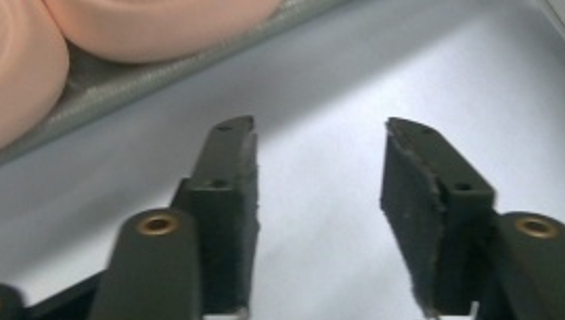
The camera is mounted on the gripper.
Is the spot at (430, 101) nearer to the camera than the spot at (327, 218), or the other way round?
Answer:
spot at (327, 218)
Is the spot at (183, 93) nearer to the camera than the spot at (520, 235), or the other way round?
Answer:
spot at (520, 235)
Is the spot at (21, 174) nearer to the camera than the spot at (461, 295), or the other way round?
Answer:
spot at (461, 295)
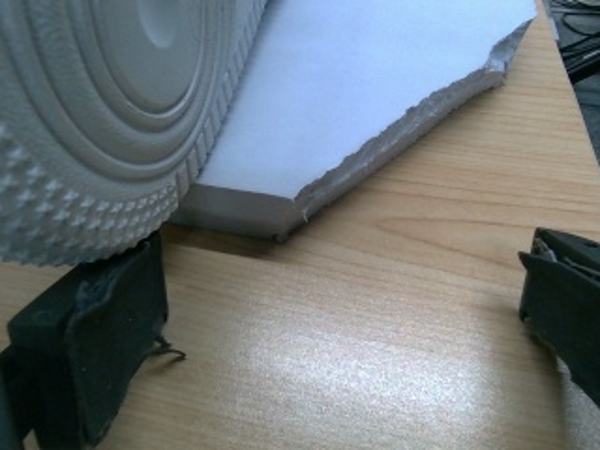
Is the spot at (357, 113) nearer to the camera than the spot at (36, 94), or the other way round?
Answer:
spot at (36, 94)
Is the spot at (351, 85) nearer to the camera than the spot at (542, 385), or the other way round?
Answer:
spot at (542, 385)
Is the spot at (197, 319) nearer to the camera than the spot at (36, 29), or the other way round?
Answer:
spot at (36, 29)
